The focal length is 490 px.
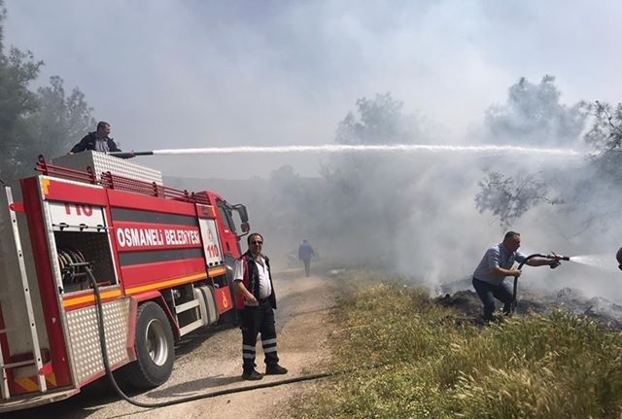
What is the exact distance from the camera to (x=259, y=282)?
20.2 feet

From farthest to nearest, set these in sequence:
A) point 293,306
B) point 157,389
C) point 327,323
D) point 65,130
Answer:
point 65,130 → point 293,306 → point 327,323 → point 157,389

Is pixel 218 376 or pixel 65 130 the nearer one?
pixel 218 376

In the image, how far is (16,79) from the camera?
27.2 metres

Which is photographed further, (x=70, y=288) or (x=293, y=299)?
(x=293, y=299)

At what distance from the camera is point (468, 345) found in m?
4.77

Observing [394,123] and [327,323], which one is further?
[394,123]

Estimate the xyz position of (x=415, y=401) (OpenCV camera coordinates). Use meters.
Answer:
(0.86, 1.59, 4.08)

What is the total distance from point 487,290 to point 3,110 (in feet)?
91.4

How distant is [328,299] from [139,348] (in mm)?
8378

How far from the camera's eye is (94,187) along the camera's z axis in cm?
581

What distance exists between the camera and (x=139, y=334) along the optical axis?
19.5ft

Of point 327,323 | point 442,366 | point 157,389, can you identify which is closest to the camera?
point 442,366

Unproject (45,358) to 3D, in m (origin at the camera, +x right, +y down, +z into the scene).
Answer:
(-2.53, 1.42, 4.70)

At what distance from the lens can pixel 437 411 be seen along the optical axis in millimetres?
3736

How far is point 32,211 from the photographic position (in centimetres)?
482

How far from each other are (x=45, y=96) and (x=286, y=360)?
125ft

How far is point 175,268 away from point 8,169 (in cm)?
2464

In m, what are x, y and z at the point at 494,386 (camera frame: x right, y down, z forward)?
(1.32, 1.27, 3.55)

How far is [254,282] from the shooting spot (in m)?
6.15

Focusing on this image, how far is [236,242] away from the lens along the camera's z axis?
1102 cm

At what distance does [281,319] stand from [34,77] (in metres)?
25.0

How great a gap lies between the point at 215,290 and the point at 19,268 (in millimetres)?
4410
